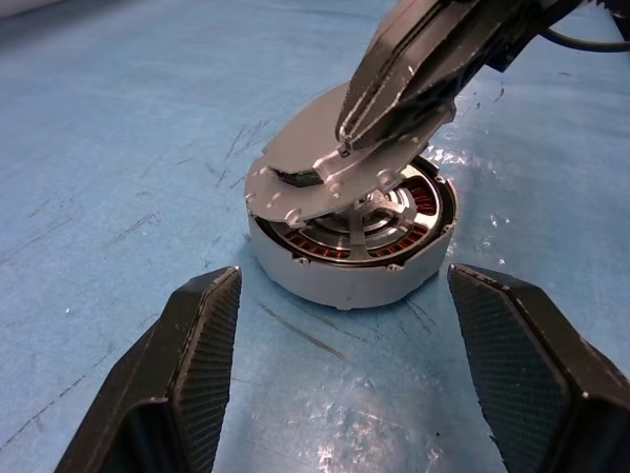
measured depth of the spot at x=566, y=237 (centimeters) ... 20.9
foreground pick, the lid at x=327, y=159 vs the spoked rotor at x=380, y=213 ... lid
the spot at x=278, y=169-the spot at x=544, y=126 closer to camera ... spot at x=278, y=169
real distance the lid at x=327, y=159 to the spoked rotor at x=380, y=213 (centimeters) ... 3.9
